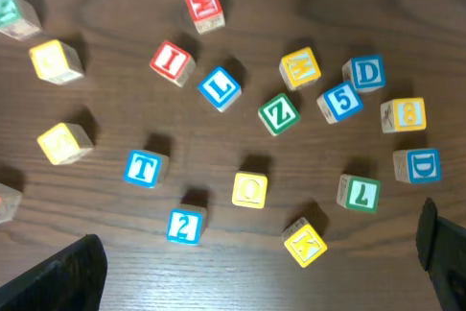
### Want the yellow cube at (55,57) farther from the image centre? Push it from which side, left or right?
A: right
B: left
A

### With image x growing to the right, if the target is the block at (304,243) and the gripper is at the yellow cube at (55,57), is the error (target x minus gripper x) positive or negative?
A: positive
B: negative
A

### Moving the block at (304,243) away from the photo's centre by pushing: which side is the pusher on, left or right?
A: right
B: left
B

